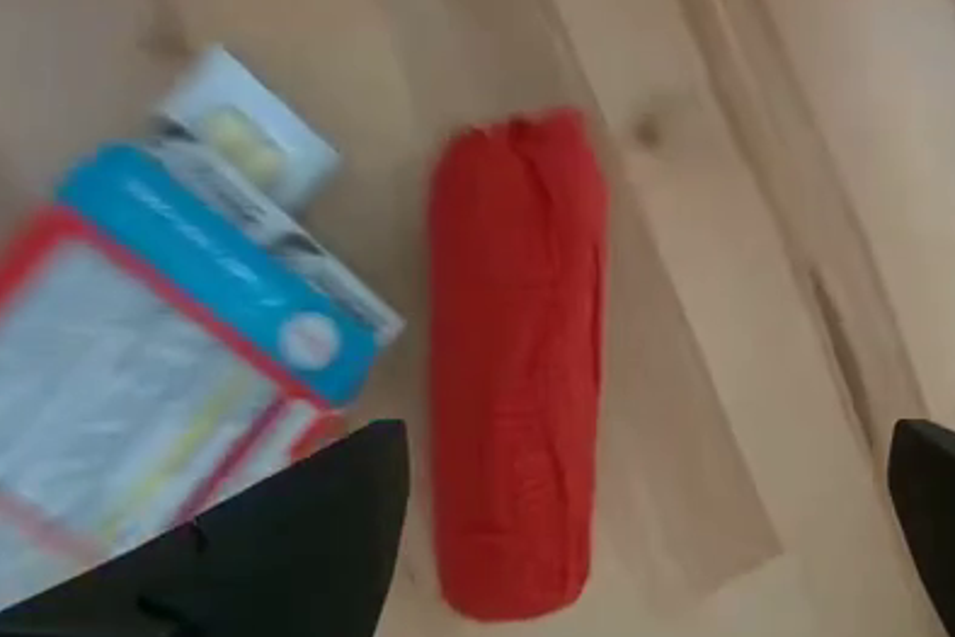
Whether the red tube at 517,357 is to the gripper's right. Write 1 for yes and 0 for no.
0
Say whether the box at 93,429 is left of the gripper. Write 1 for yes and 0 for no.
1
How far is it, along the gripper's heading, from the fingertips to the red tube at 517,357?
7.2 centimetres.
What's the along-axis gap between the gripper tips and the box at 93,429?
4.5 centimetres.
